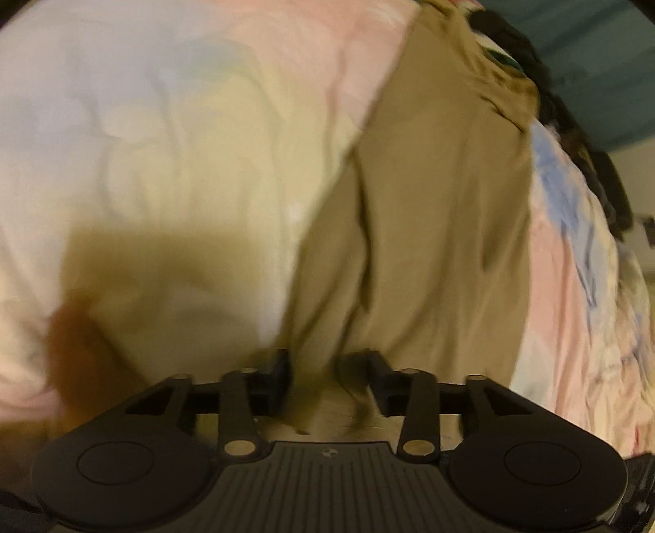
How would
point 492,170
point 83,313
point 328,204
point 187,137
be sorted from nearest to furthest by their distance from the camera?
point 83,313 → point 187,137 → point 328,204 → point 492,170

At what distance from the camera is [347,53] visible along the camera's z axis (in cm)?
22.6

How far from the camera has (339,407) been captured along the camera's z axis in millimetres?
154

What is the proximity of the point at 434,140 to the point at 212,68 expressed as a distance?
18.6 centimetres

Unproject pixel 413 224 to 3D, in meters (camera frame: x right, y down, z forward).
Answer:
(0.055, -0.041, 0.200)

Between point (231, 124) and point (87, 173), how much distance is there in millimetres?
91

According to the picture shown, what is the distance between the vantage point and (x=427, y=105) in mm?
240

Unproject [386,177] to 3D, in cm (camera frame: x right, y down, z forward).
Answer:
(3.8, -7.3, 19.9)

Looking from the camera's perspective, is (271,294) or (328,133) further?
(328,133)

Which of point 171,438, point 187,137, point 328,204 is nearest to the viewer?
point 171,438

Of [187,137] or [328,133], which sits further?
[328,133]

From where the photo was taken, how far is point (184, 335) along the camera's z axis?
13.7 centimetres

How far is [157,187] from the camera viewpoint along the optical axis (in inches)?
5.30

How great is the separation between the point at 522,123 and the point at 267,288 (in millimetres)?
439

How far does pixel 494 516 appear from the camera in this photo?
0.117 ft

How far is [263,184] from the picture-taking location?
16.7cm

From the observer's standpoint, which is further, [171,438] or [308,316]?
[308,316]

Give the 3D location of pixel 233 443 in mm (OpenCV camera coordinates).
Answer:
(-23, 37, 61)

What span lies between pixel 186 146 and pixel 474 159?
250 mm

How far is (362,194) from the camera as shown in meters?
0.19

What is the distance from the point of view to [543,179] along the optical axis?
0.39m

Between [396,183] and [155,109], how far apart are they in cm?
16.6

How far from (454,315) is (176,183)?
0.19m
